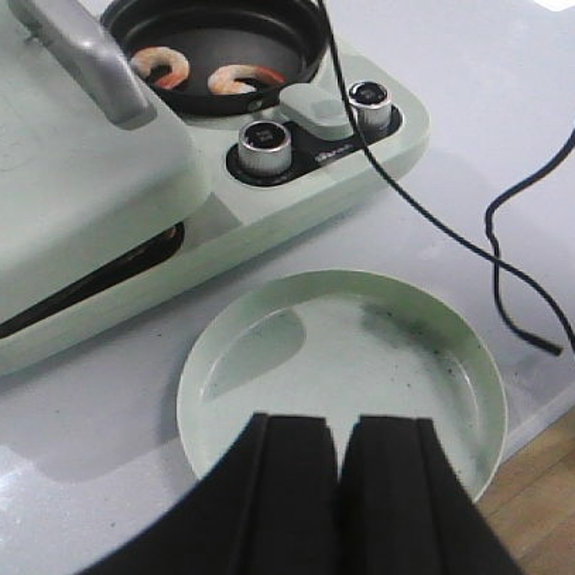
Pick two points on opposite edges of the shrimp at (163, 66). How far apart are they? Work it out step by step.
Physical size ≈ 4.3 cm
Endpoints: (137, 51), (186, 79)
Apparent size = √((186 - 137)² + (79 - 51)²) = 56 px
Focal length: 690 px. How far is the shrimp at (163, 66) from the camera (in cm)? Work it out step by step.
Distance from the camera = focal length × physical size / apparent size = 690 × 4.3 / 56 = 53.0 cm
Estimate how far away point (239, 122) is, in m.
0.472
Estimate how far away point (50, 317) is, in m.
0.362
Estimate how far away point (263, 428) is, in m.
0.108
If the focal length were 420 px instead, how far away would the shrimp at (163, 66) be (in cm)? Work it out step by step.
Distance from the camera = focal length × physical size / apparent size = 420 × 4.3 / 56 = 32.2 cm
